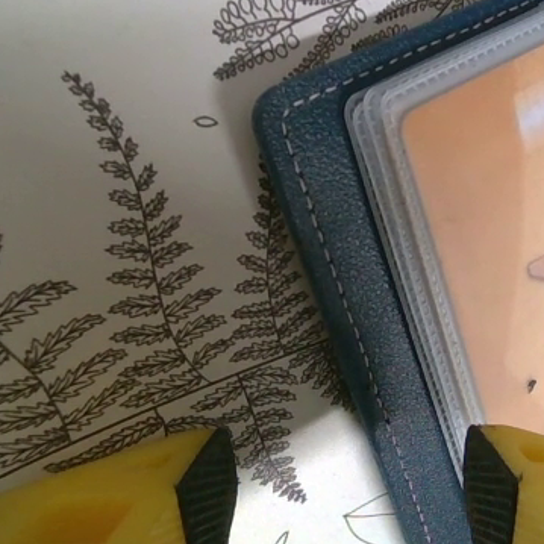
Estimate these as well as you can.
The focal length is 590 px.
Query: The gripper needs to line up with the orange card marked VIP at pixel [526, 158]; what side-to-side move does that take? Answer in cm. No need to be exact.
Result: Probably 3 cm right.
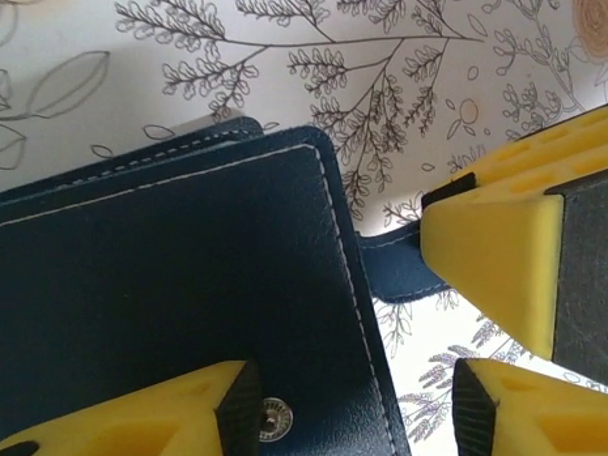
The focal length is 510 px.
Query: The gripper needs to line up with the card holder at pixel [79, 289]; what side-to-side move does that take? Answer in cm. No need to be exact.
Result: Probably 5 cm left.
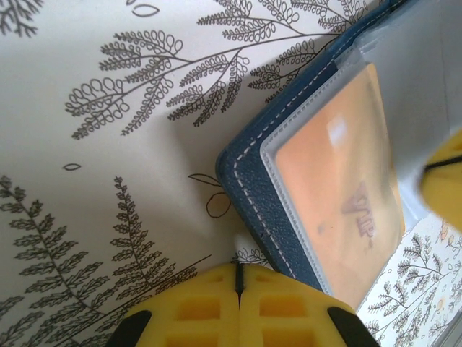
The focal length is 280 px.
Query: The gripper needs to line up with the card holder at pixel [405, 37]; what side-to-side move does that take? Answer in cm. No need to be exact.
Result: Probably 6 cm right.
